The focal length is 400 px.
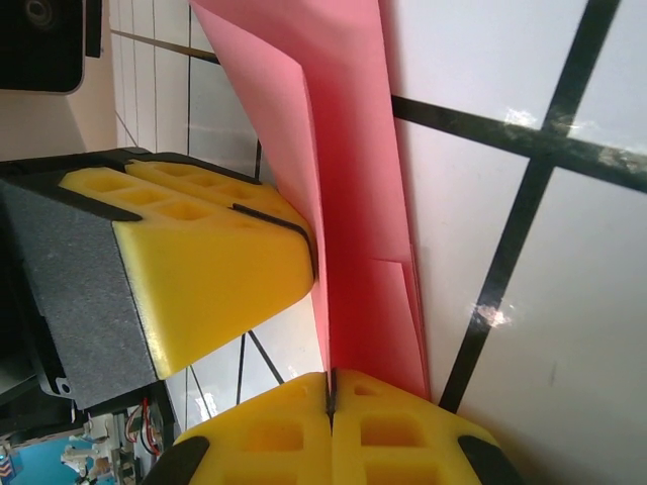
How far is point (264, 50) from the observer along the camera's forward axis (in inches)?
3.53

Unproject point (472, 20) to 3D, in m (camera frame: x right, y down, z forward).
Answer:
(0.024, -0.036, 0.063)

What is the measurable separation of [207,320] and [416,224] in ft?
0.156

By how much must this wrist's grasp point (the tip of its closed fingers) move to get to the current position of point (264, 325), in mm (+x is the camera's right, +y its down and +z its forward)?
(-25, -4, 61)

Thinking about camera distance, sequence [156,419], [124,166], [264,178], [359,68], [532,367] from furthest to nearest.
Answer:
[156,419], [264,178], [124,166], [359,68], [532,367]

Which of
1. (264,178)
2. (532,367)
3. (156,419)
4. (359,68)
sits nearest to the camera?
(532,367)

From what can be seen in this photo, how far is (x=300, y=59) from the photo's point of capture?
9.1cm

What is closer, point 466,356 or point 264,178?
point 466,356

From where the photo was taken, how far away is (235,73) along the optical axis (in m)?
0.106

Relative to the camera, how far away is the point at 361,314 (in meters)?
0.092

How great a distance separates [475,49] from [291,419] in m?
0.069

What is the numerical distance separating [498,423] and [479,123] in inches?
1.98

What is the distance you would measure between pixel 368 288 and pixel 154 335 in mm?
46

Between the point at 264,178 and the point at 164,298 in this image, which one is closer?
the point at 164,298

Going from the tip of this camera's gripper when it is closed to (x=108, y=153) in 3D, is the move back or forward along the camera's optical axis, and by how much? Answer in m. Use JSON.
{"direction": "forward", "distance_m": 0.028}

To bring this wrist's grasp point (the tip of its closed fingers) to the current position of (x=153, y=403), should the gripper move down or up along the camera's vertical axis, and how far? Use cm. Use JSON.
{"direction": "down", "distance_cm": 12.8}

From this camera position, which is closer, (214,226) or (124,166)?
(214,226)

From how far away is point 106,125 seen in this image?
0.580 meters

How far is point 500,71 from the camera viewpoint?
0.060m

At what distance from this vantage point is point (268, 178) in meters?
0.137

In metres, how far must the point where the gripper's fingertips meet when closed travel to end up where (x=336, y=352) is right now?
0.010

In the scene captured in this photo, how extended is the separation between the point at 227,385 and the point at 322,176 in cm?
14.9

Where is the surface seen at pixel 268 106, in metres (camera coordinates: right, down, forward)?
(-0.013, -0.034, 0.098)

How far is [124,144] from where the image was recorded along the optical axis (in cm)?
50.3

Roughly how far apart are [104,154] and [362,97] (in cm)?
8.3

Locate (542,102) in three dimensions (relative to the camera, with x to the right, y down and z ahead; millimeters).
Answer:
(31, -20, 55)

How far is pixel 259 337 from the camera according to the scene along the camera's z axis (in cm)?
15.9
